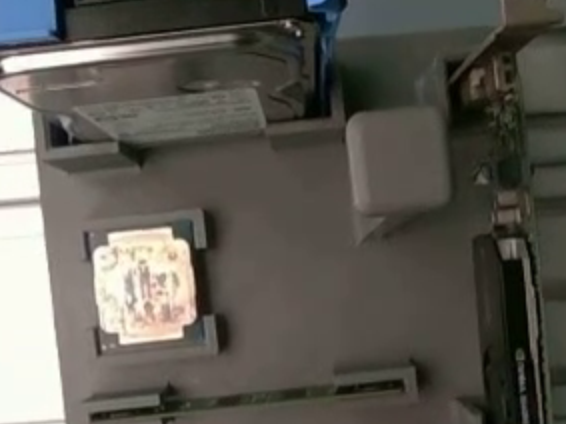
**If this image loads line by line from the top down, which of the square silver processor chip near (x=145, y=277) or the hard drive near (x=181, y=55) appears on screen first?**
the hard drive

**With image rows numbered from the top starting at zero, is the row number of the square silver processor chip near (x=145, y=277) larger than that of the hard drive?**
yes

